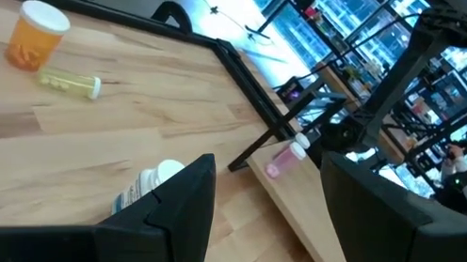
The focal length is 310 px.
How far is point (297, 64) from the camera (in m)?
4.06
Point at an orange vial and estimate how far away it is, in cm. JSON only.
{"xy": [43, 23], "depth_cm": 30.6}
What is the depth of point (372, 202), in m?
0.07
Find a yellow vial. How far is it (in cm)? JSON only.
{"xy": [71, 83], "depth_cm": 35.3}
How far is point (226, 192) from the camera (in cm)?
43.9
